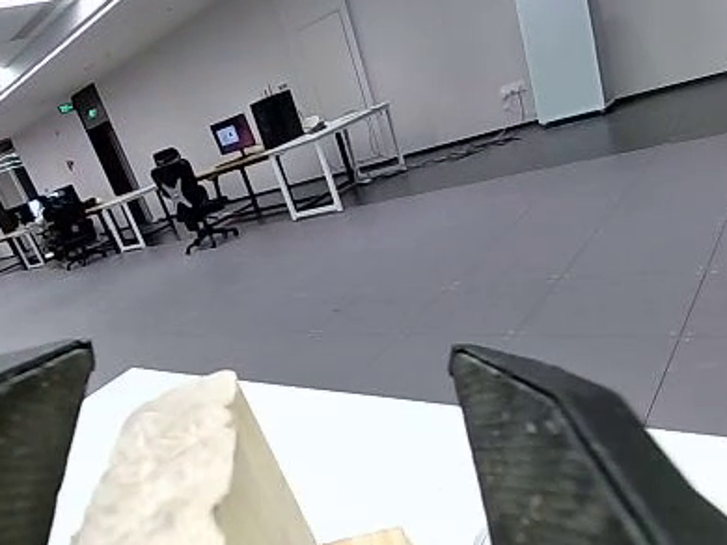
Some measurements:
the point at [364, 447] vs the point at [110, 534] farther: The point at [364, 447].
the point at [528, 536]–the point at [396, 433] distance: 42 centimeters.
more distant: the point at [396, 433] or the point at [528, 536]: The point at [396, 433].
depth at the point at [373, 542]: 37 centimeters.
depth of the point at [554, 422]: 7 centimeters.
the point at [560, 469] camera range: 7 centimeters.
